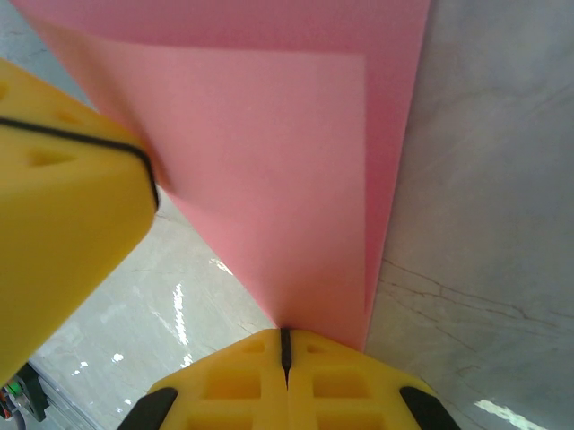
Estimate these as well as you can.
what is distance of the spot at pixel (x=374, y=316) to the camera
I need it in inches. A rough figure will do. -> I'd estimate 3 in.
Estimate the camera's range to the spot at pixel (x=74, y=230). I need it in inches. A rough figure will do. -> The spot at pixel (x=74, y=230) sits about 2 in away.
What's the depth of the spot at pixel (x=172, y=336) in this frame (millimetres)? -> Approximately 130 mm.
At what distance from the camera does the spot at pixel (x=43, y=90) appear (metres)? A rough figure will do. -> I'd estimate 0.06 m.
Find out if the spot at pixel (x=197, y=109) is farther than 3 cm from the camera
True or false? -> True.
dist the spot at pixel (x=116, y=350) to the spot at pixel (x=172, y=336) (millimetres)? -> approx 58 mm
